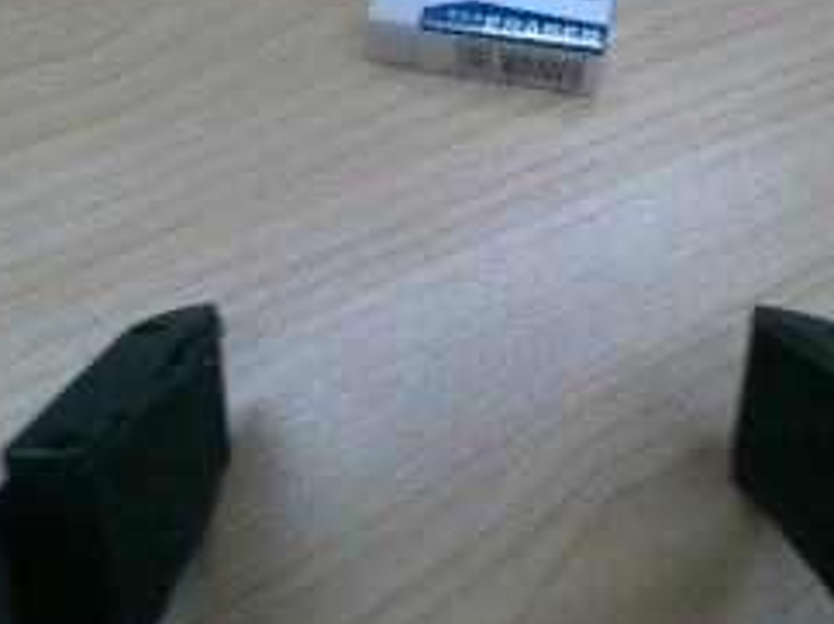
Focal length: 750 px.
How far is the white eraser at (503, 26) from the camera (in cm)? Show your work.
Actual span ≈ 4.2 cm
Edge pixels: (371, 7), (609, 42)
Span in pixels = sqrt((609 - 371)^2 + (42 - 7)^2) = 241 px
Distance = focal length * actual span / span in pixels = 750 * 4.2 / 241 = 13.1 cm
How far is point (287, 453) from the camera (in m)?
0.10
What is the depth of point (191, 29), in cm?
14.5
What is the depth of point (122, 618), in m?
0.07
